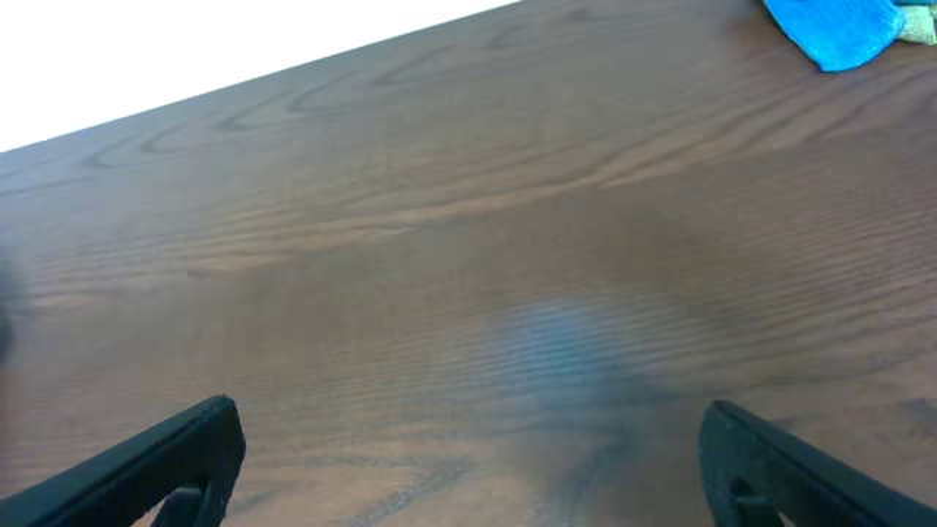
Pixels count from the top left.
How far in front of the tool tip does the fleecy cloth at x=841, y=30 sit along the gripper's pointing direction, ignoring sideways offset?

about 13.0 inches

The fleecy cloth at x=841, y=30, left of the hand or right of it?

right

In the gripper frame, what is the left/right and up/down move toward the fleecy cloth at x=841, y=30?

right by 11.2 inches and up by 3.3 inches

